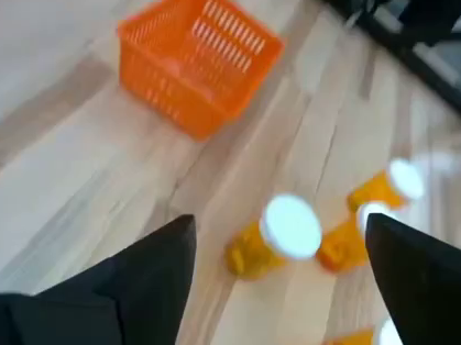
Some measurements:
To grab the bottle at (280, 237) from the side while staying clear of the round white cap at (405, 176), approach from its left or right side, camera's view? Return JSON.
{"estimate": "left"}
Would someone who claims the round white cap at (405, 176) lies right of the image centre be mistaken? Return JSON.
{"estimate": "no"}
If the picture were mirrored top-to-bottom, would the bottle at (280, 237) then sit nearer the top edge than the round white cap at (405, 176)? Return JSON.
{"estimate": "yes"}
